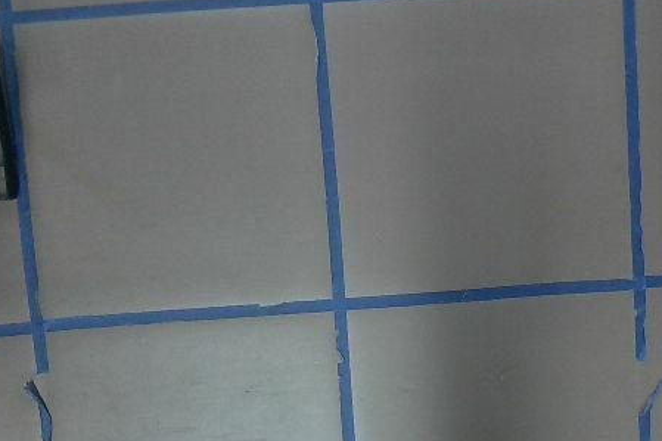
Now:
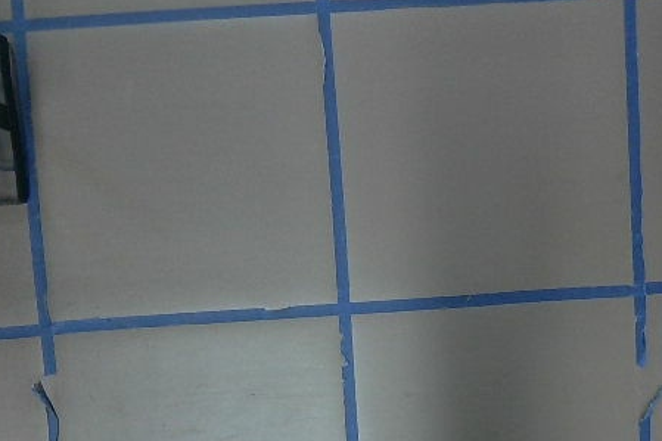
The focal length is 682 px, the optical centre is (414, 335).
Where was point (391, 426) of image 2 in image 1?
[388, 423]
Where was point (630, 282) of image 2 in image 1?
[629, 276]
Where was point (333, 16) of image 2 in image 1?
[326, 7]
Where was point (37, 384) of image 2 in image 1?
[29, 382]
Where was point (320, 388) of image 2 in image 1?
[316, 385]
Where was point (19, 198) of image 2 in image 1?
[9, 194]
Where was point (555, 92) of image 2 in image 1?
[552, 82]
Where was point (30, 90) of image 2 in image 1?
[18, 84]
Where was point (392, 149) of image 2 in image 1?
[387, 142]
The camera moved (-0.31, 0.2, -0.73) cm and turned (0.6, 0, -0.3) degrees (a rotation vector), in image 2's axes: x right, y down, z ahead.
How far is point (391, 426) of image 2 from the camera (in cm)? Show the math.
In image 1: (388, 423)
Lens distortion: small
Corrected for the turn = (388, 423) rotated by (-0.6, 0, 0.3) degrees = (387, 430)
Disparity in x = 387 - 391 = -4 px, too small to triangulate
Estimated depth: about 55.5 cm
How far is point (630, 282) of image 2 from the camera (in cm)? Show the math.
In image 1: (629, 276)
Lens distortion: small
Corrected for the turn = (629, 276) rotated by (-0.6, 0, 0.3) degrees = (629, 284)
Disparity in y = 284 - 282 = 2 px, too small to triangulate
Estimated depth: about 55.2 cm
